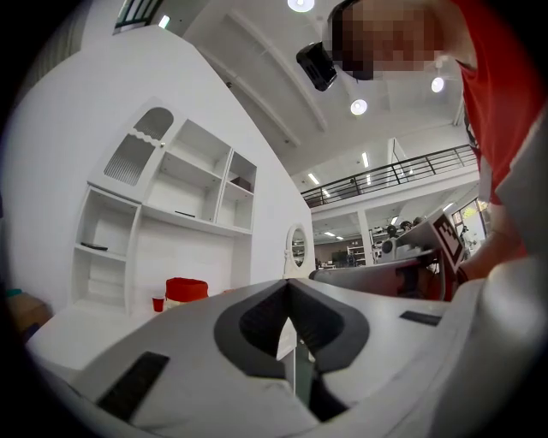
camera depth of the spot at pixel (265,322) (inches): 3.1
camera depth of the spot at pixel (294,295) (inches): 3.9
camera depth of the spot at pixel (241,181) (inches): 38.2
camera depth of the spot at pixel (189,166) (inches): 25.6
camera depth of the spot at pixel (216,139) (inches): 31.5
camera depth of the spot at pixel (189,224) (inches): 28.0
